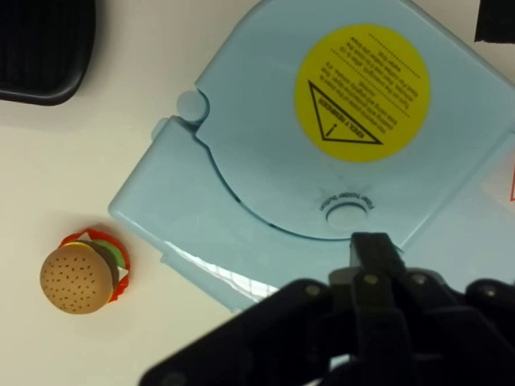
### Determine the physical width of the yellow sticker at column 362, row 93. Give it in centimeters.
Looks like 6.6 centimeters.

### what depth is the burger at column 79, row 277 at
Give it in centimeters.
Looks like 39.1 centimeters.

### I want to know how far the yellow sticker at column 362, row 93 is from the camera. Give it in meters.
Looks like 0.206 meters.

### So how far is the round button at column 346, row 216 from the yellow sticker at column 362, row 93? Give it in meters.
roughly 0.062 meters

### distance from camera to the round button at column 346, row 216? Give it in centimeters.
Roughly 21.6 centimeters from the viewpoint.

